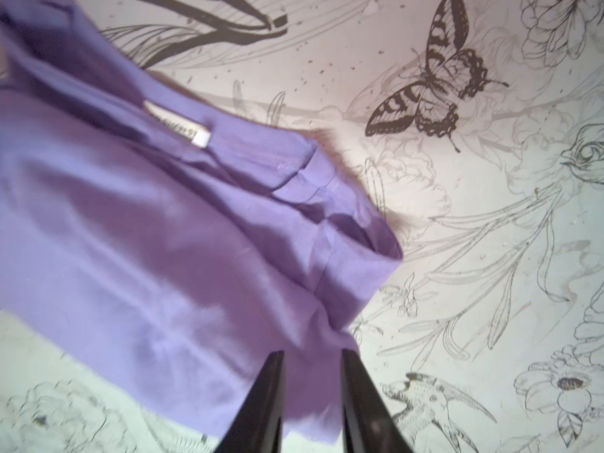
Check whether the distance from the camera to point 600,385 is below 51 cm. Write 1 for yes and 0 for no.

1

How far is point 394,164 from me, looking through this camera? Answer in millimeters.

176 mm

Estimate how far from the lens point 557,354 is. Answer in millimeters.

218 mm

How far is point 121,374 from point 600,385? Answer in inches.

15.8 in

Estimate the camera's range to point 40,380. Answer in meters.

0.259 m

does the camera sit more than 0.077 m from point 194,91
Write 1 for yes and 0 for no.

1

